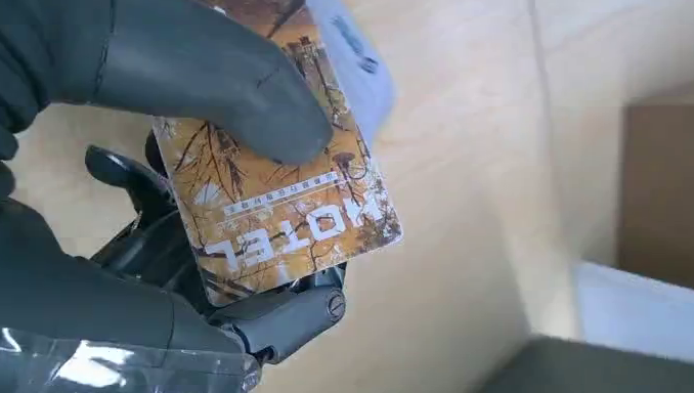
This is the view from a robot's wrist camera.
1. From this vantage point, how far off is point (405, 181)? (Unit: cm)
~31.8 centimeters
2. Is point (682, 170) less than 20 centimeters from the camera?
Nope
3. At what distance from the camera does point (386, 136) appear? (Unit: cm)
~29.7 centimeters
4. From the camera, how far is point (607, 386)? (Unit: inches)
~12.5 inches
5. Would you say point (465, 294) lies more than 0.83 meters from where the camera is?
Nope
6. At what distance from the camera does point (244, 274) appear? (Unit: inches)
~4.7 inches
